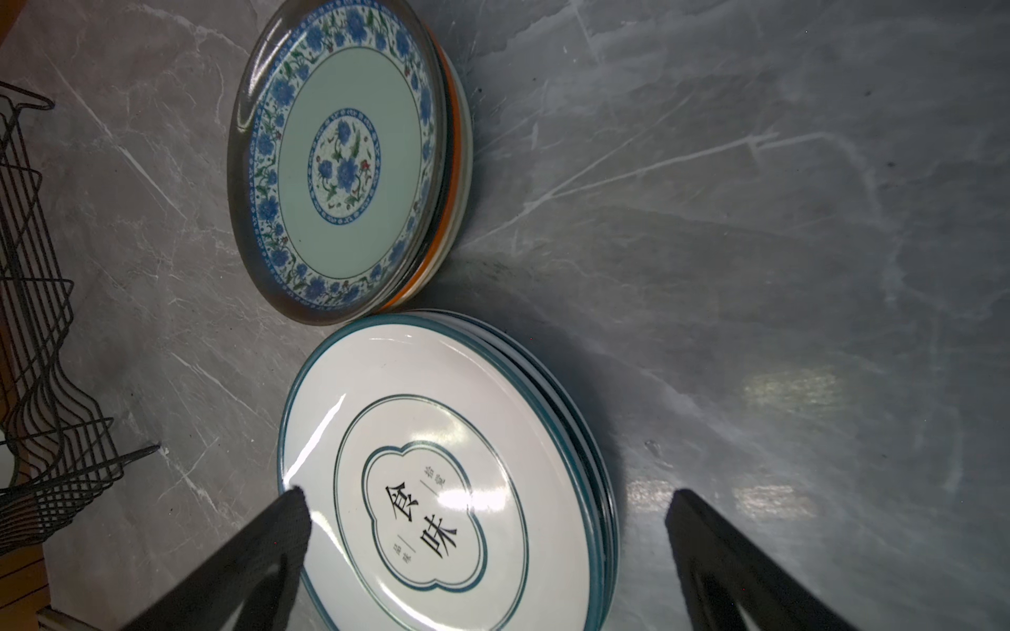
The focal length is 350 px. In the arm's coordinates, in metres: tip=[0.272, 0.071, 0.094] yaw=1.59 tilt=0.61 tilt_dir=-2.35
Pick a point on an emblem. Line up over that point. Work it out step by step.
Emblem: pixel (436, 490)
Spot straight below the gripper: (537, 445)
Offset right in the picture ~ -0.059 m
Offset up in the picture ~ -0.038 m
Picture right, in the arm's axes = (cos(yaw), sin(yaw)) = (cos(1.59), sin(1.59)) = (-0.019, 1.000)
Picture up, in the arm's axes = (-sin(yaw), cos(yaw)) = (-1.000, -0.019)
Move = offset right * picture right + offset up * picture up = -0.059 * (-0.019, 1.000) + (-0.038) * (-1.000, -0.019) = (0.039, -0.058) m
Goal = tip + move = (0.272, 0.071) + (0.039, -0.058) = (0.311, 0.013) m
Length of the move = sqrt(0.039**2 + (-0.058)**2) = 0.070 m
Lined up before the move (within 0.02 m)? 0.070 >= 0.02, so no
